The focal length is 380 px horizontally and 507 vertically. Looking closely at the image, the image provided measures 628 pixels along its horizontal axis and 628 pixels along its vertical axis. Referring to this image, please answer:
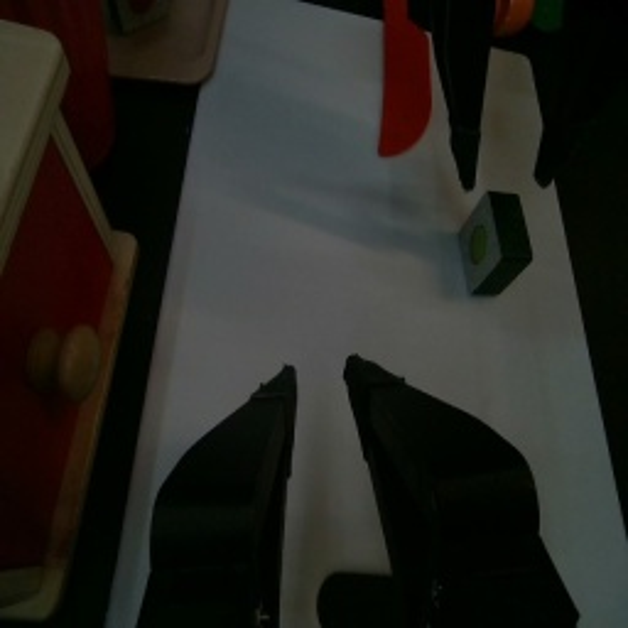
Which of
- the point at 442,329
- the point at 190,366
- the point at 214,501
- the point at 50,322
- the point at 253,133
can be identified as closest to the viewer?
the point at 214,501

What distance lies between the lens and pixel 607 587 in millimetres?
206

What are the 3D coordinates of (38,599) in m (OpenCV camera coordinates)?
(-0.122, 0.092, 0.165)

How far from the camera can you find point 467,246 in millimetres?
249

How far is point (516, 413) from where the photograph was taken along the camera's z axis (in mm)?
229

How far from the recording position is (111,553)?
0.586 feet

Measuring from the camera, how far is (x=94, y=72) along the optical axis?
0.679 ft

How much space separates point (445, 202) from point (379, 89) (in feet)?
0.28

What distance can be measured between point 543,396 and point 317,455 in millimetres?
146

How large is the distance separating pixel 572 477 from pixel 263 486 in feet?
0.73

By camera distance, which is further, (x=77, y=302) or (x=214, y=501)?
(x=77, y=302)

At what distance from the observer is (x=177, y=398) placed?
203 mm

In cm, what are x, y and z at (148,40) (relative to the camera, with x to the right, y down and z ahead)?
(-12.1, -15.4, 27.3)

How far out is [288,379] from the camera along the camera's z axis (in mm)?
127

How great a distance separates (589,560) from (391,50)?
29.5 cm

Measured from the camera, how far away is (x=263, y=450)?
0.09m

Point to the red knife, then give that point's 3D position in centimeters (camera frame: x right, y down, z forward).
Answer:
(401, 89), at (6.7, -13.5, 29.3)

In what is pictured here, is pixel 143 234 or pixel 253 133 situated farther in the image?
pixel 253 133
